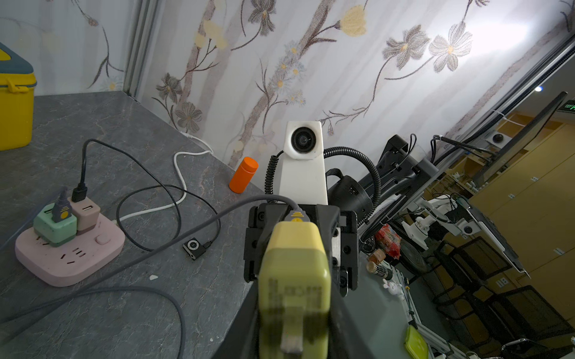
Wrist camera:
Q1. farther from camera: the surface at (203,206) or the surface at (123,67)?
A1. surface at (123,67)

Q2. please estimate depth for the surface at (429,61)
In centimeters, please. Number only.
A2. 60.1

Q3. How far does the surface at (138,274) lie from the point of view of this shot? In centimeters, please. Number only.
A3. 35.6

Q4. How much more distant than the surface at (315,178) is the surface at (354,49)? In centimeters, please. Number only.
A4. 44.0

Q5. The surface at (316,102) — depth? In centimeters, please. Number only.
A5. 69.9

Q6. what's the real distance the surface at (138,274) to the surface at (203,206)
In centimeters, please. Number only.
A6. 21.5

